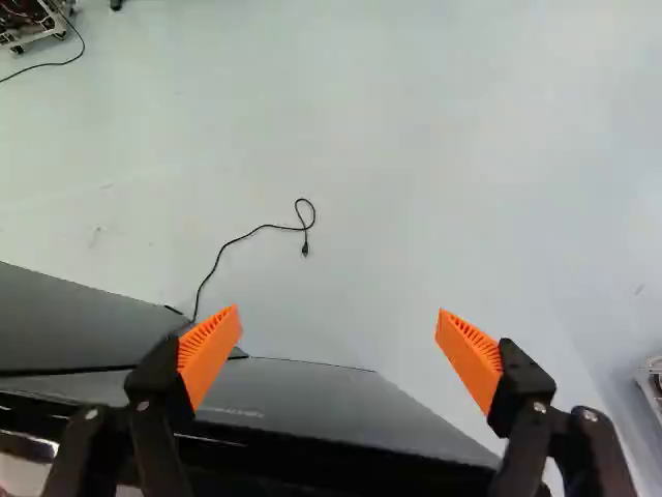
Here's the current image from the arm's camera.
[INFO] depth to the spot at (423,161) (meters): 1.272
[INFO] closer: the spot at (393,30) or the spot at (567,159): spot at (567,159)
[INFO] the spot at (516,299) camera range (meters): 1.029
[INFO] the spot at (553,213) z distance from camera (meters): 1.170
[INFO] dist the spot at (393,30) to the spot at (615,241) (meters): 1.820
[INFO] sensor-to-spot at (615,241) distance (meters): 1.120
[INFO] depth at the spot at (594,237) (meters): 1.126
